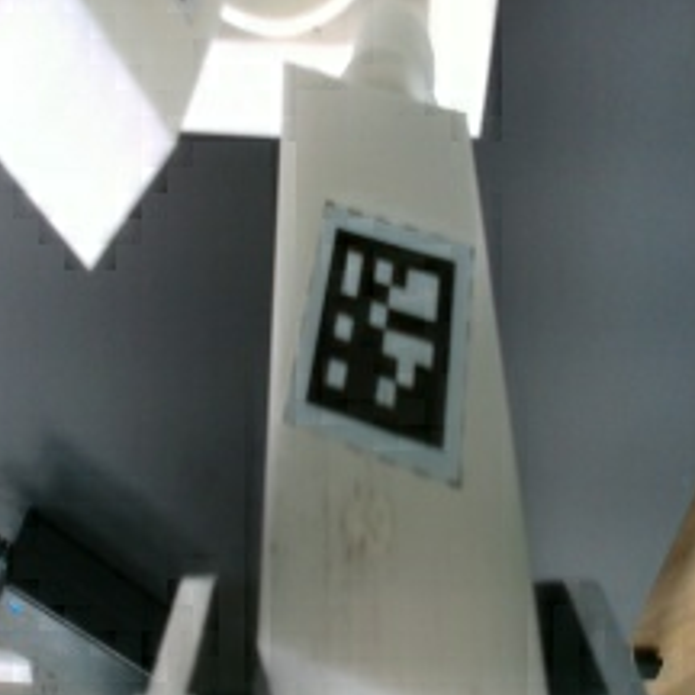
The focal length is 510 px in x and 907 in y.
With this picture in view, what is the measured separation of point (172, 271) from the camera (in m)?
0.253

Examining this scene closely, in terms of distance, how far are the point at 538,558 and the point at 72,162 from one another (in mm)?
314

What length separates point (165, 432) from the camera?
0.303 metres

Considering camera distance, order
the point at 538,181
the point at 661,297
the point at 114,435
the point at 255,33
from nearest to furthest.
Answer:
1. the point at 255,33
2. the point at 538,181
3. the point at 661,297
4. the point at 114,435

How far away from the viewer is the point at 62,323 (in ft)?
0.886

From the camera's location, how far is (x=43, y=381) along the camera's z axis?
289 mm

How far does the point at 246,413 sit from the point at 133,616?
0.147 m

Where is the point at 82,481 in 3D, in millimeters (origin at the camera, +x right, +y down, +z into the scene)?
(-168, 48, 326)

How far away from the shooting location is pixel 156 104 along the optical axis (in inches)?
4.35

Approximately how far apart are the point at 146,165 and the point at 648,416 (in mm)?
274

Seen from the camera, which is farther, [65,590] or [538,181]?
[65,590]

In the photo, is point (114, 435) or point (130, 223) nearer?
point (130, 223)

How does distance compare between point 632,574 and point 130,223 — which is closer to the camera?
point 130,223

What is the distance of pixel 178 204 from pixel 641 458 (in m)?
0.268

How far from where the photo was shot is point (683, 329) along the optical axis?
25.6cm

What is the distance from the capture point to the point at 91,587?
35.1cm

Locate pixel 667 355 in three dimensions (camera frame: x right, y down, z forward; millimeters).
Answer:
(166, 2, 264)

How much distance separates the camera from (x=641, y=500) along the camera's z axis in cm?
31.3

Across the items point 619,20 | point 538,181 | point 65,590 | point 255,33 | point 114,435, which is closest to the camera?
point 255,33

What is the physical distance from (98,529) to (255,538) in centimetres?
10.7

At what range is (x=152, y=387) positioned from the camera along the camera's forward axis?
28.7 cm

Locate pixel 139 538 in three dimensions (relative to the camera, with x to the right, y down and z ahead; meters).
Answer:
(-0.142, 0.074, 0.351)

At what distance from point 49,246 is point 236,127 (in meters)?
0.126
